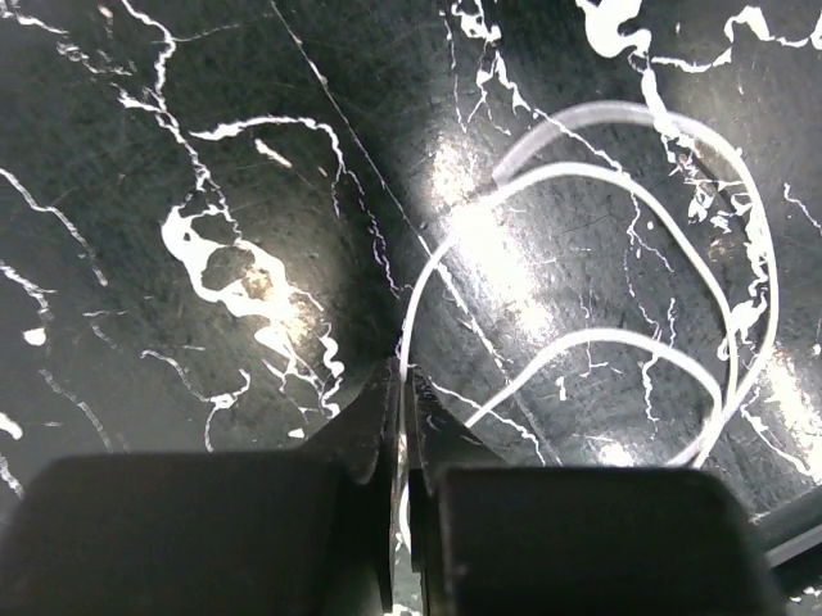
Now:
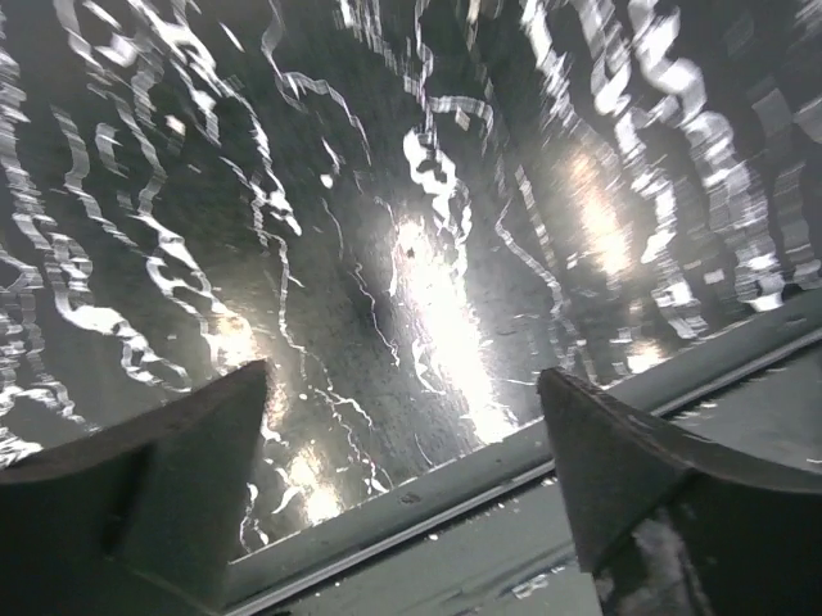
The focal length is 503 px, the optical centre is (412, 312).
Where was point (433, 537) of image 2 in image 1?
out of view
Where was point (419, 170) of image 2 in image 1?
[210, 277]
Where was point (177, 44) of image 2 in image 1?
out of view
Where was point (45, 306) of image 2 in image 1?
out of view
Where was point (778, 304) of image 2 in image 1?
out of view
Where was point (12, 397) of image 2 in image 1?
out of view
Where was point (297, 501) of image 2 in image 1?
out of view
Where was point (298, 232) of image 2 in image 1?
[18, 435]
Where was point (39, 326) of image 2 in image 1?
out of view
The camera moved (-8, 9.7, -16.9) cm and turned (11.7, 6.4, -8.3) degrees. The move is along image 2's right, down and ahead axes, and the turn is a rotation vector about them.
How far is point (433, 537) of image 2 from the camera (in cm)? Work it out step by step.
Same point in image 1: out of view, so can't triangulate
Depth ≈ 33.4 cm
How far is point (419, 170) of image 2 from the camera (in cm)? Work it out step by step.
Same point in image 1: (210, 277)
Lens distortion: small
Without the rotation = (210, 277) rotated by (-11.7, -6.4, 8.3) degrees = (141, 346)
Shift in x = 141 − 419 = -278 px
Pixels from centre = 141 − 412 = -271 px
Depth = (focal length × move right − pixels from centre × move ahead) / shift = (503 × (-8) − (-271) × (-16.9)) / (-278) = (-4024 − 4579.9) / (-278) = -8603.9 / (-278) = 30.9 cm
